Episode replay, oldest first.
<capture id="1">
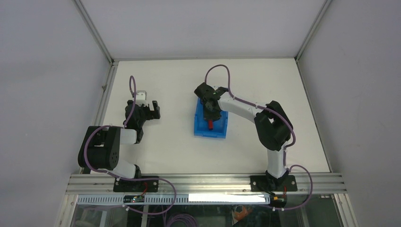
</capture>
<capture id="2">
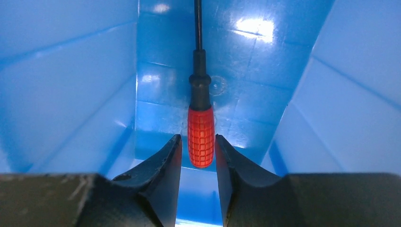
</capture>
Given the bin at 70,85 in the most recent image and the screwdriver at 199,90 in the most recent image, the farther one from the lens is the screwdriver.
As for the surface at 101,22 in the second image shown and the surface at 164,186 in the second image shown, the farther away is the surface at 101,22 in the second image shown.
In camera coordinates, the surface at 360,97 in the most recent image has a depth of ten centimetres.
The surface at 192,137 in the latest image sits seventeen centimetres from the camera.
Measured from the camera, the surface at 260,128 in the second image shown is eighteen centimetres away.
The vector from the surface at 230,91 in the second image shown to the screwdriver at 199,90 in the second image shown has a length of three centimetres.
